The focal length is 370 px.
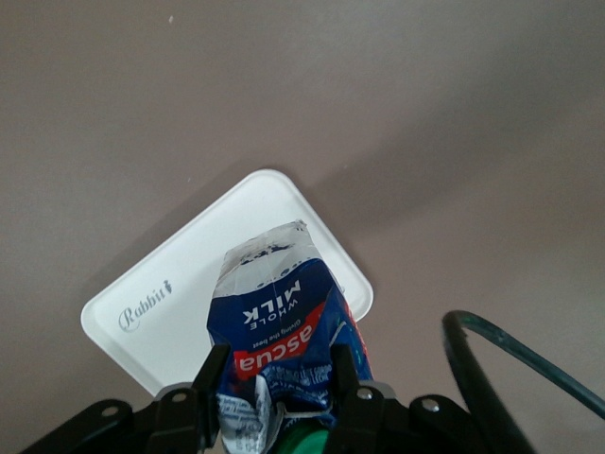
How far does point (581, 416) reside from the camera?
527 mm

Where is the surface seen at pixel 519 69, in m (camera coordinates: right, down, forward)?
(0.230, -0.170, 0.388)

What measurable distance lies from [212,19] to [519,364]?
567 mm

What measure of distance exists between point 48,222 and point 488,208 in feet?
1.66

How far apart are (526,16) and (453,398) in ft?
1.56

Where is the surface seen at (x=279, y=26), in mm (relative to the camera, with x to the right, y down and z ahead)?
(-26, -202, 365)

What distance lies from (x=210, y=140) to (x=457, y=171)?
0.911ft

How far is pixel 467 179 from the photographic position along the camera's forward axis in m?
0.42

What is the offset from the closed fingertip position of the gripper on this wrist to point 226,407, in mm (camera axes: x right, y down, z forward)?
(-18, 5, -32)

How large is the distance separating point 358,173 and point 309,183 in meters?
0.06

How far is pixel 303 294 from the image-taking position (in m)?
0.18

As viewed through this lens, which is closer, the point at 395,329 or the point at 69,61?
the point at 69,61

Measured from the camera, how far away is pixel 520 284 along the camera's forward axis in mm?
461

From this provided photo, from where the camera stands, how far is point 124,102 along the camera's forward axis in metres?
0.38

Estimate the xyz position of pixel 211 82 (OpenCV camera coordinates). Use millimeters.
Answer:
(-97, -150, 376)

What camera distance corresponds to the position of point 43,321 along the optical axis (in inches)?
17.33

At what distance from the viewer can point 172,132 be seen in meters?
0.39

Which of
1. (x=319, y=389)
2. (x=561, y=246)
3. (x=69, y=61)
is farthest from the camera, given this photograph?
(x=561, y=246)

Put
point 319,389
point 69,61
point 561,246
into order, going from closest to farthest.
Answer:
point 319,389 → point 69,61 → point 561,246

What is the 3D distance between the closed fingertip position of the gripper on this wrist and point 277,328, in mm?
15

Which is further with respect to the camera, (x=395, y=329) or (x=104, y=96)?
(x=395, y=329)

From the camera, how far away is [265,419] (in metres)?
0.13

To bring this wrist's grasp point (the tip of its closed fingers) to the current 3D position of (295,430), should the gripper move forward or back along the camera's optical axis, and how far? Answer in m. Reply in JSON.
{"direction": "back", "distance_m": 0.027}

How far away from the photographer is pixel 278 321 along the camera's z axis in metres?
0.17

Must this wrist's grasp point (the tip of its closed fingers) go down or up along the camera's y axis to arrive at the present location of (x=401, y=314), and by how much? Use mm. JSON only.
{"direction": "down", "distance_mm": 49}

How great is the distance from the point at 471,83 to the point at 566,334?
0.36 m
